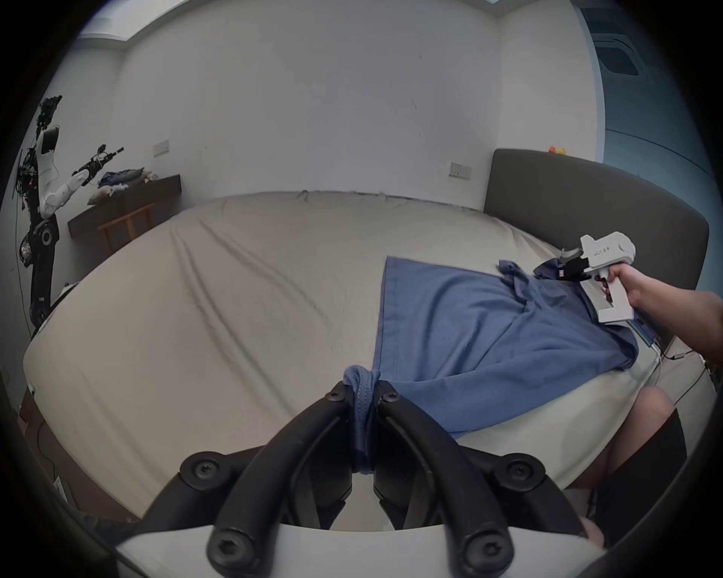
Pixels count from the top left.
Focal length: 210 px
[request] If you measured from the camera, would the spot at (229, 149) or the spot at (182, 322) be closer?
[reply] spot at (182, 322)
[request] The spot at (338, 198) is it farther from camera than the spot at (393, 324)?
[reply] Yes
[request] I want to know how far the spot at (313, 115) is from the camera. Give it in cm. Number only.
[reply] 99.1
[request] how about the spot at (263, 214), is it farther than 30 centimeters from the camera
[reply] Yes
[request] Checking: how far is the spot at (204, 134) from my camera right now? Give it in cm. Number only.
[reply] 91.4
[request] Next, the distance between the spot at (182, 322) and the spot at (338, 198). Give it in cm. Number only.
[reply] 99.2
